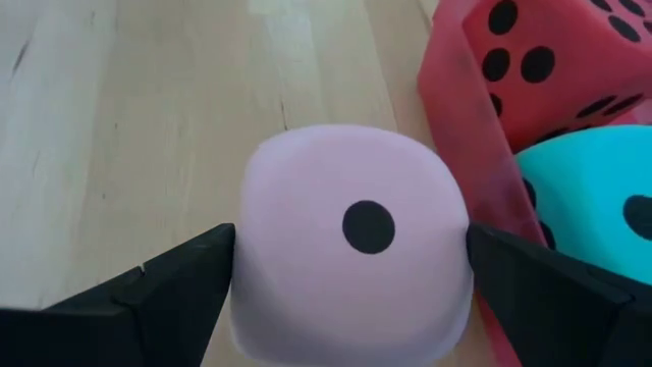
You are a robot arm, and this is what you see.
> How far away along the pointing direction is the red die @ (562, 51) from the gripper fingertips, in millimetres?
69mm
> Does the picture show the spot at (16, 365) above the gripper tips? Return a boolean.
false
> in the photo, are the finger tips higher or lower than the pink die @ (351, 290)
higher
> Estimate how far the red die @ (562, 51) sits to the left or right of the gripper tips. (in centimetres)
10.0cm right
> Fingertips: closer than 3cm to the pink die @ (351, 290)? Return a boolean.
true
